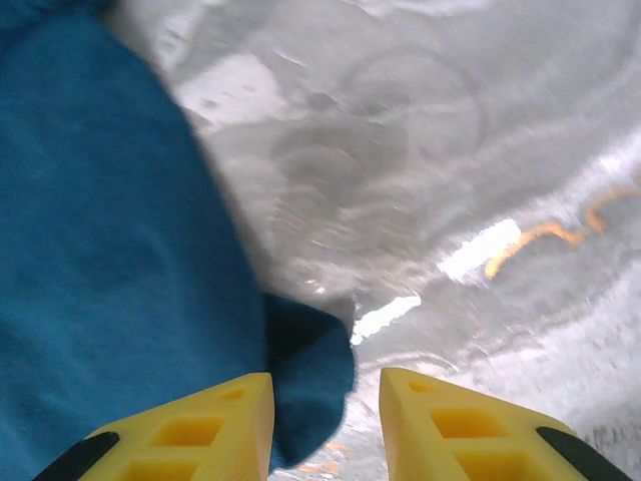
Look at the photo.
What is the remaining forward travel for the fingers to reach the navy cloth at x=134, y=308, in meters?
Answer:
0.039 m
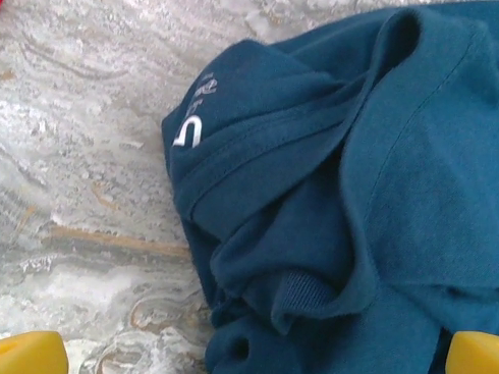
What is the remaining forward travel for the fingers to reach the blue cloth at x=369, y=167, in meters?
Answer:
0.050 m
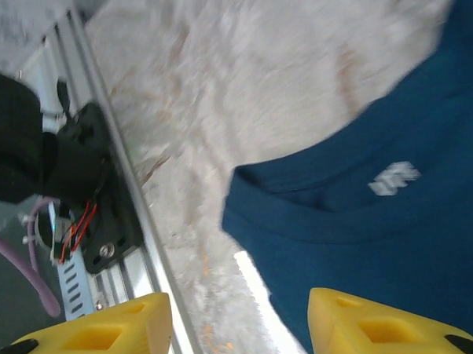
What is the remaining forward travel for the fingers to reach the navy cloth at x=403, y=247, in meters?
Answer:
0.074 m
